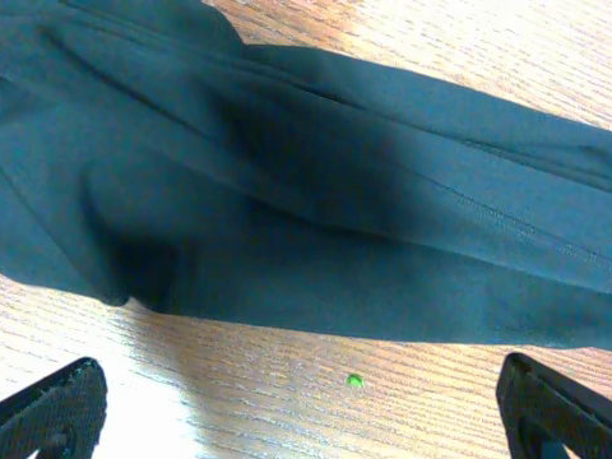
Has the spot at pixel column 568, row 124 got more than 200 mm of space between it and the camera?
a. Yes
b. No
a. Yes
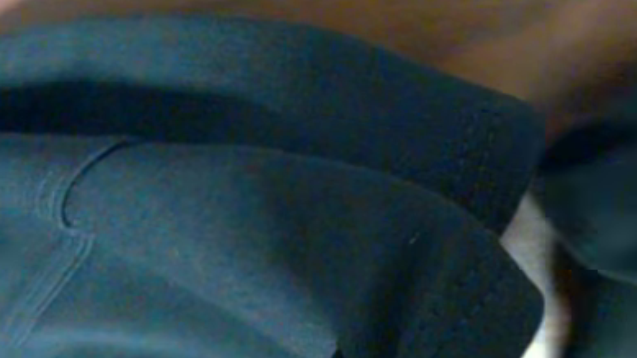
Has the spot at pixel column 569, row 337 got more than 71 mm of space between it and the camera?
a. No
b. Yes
b. Yes
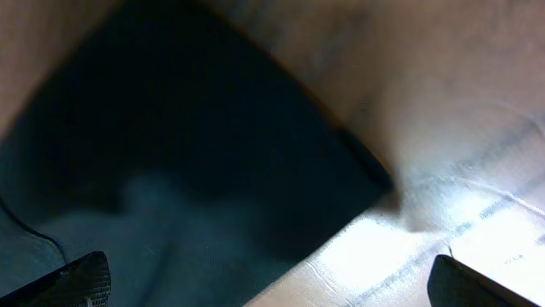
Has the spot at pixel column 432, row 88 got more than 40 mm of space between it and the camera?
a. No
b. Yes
b. Yes
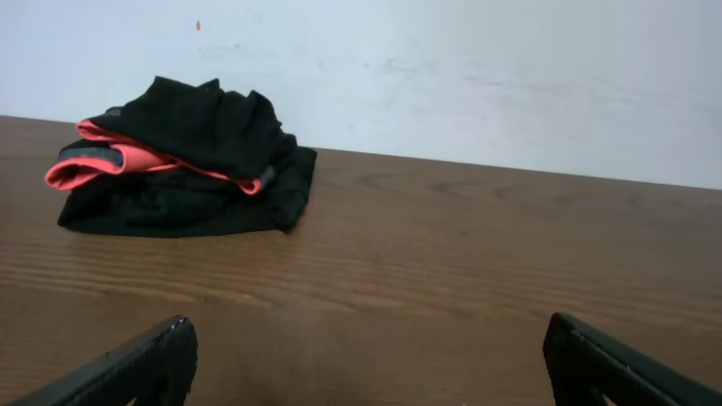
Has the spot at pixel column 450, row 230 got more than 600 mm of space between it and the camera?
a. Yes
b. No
b. No
